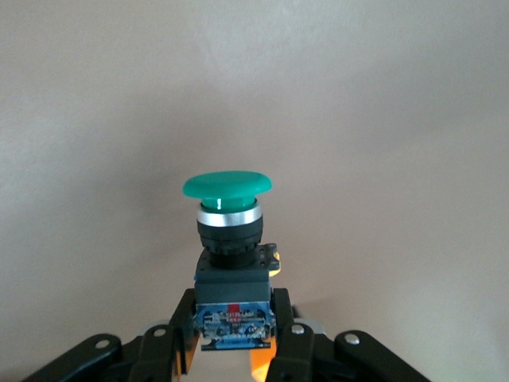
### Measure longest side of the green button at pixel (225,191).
36mm

